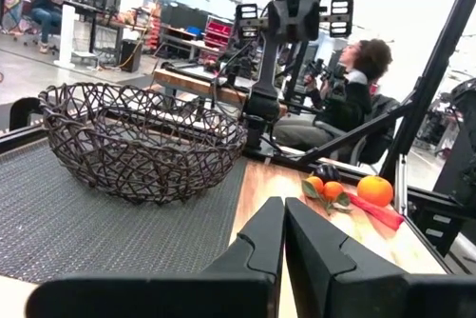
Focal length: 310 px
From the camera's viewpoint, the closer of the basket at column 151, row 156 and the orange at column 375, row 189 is the basket.
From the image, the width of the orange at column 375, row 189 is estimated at 7.7 cm.
